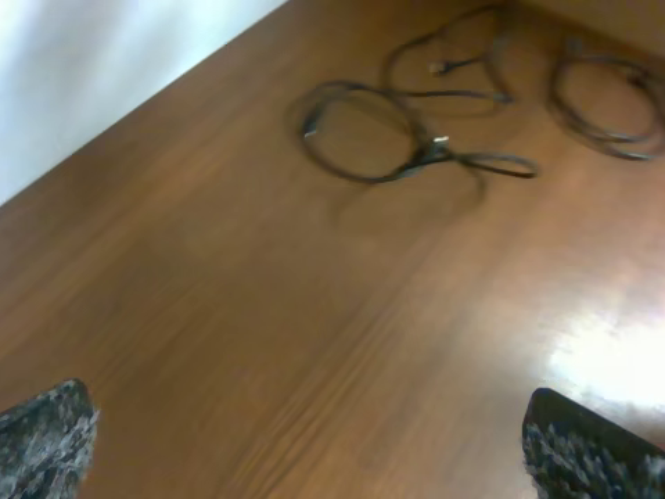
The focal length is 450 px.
- What is the distance between the camera and the spot at (182, 383) (millimetres)?
- About 402 millimetres.
- What is the distance between the camera and the spot at (115, 406) (millimetres)?
- About 385 millimetres.
- What is the distance between the camera and the spot at (340, 434) (millimetres)?
- About 393 millimetres.
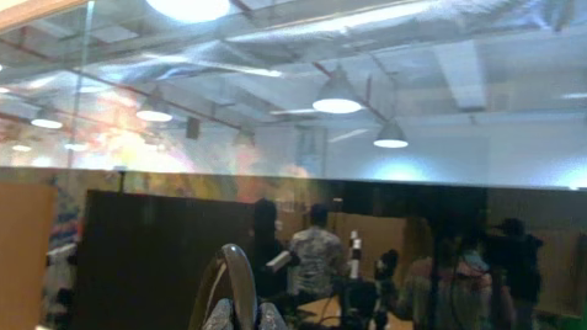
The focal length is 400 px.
- What is the distance between the camera and the spot at (560, 73) (millimetres)?
- About 709 millimetres.
- What is the distance between the camera and the spot at (100, 315) (millimetres)?
- About 938 millimetres.
- What is the distance between the camera and the spot at (70, 62) (millimetres)?
- About 1236 millimetres.
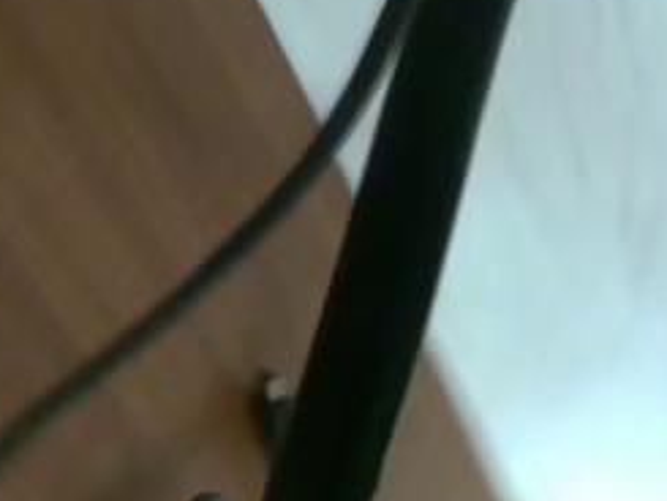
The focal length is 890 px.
- What is the distance between the camera and the spot at (499, 385) (millimetres)?
- About 451 millimetres.
- What is the distance between the camera and the spot at (458, 393) (millimetres)?
- About 469 millimetres.
- What is the distance between the camera and the spot at (480, 309) (millimetres)?
- About 419 millimetres.
